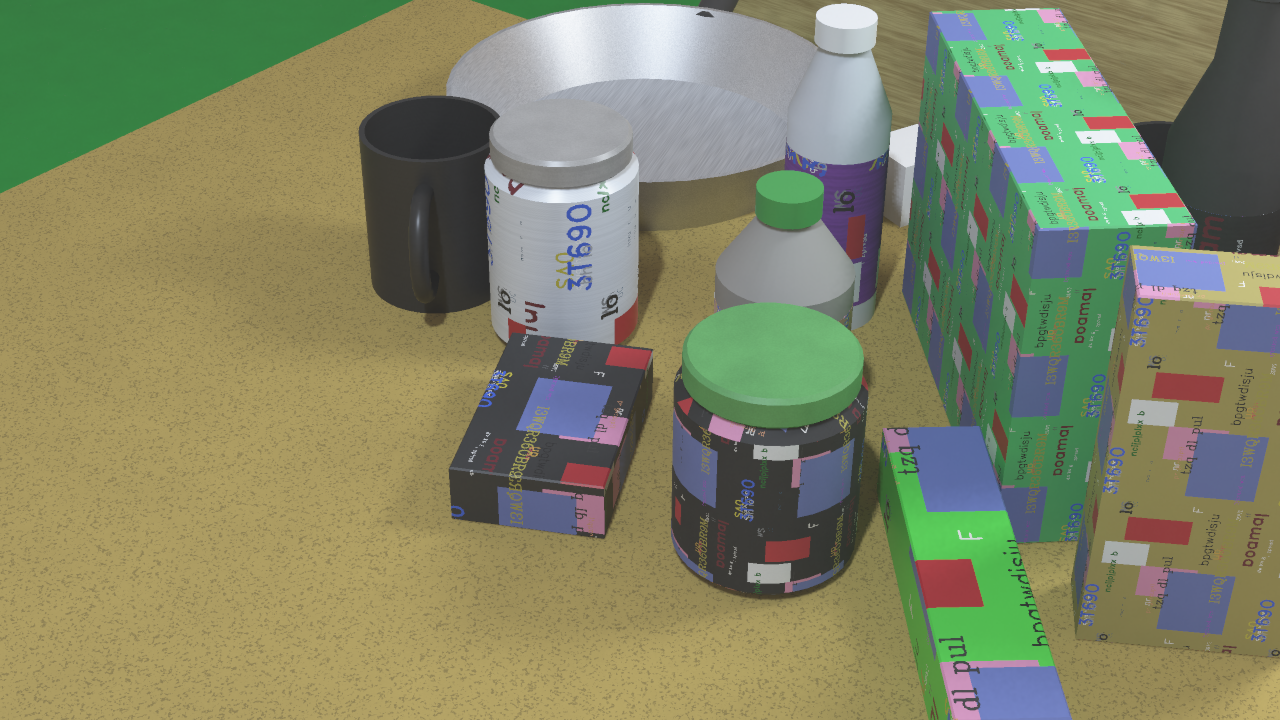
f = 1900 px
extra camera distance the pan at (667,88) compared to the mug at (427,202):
10.7 in
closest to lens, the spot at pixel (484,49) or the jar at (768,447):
The jar at (768,447)
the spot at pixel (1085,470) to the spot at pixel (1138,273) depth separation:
4.5 in
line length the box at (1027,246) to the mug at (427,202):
12.6 in
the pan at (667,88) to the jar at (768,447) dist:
19.7 in
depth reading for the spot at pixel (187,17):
111.4 in
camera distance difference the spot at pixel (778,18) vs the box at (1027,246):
34.2 in
